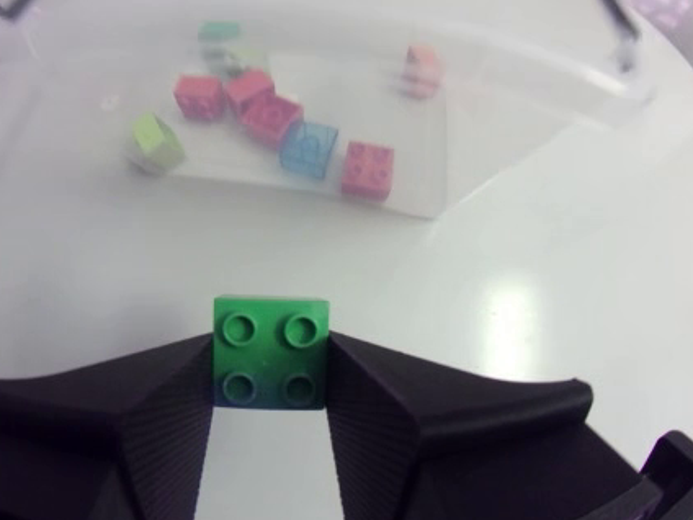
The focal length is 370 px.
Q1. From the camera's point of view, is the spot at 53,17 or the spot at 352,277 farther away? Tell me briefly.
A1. The spot at 53,17 is the more distant one.

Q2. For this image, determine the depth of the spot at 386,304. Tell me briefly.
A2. About 23.5 cm from the camera.

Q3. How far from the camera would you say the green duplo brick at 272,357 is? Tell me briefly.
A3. About 9.7 cm.

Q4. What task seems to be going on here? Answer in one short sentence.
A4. The gripper seems to be moving a toy brick into or out of a clear bin.

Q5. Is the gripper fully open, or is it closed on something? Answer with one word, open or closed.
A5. Closed

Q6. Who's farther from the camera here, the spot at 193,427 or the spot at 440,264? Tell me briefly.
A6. The spot at 440,264 is deeper.

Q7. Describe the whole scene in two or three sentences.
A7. A black gripper holds a green toy brick with four studs above a shiny white surface. Beyond it is a clear, see-through container with several toy bricks in it, mostly red or pink, along with a blue one and some green ones.

